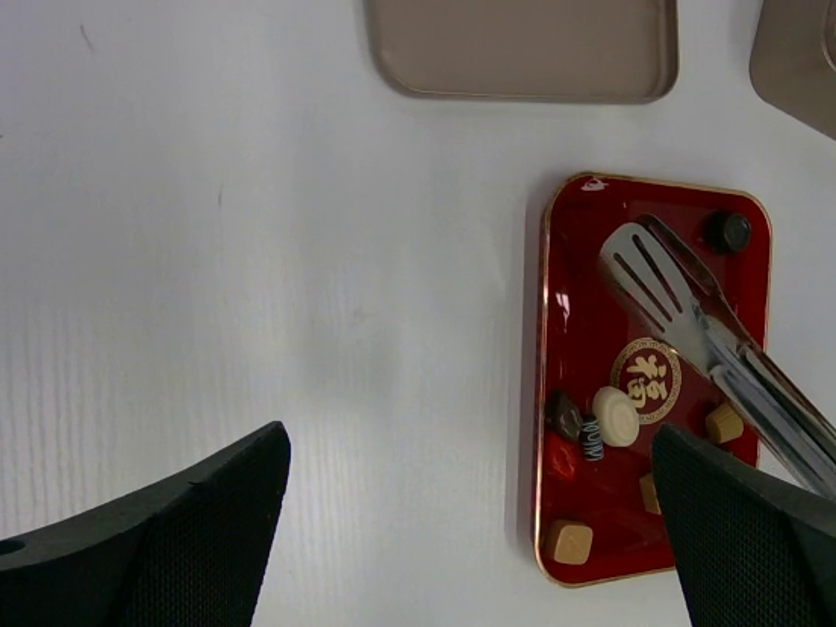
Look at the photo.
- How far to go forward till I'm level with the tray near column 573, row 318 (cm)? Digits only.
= 16.4
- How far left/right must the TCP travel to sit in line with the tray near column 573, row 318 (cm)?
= right by 5.8
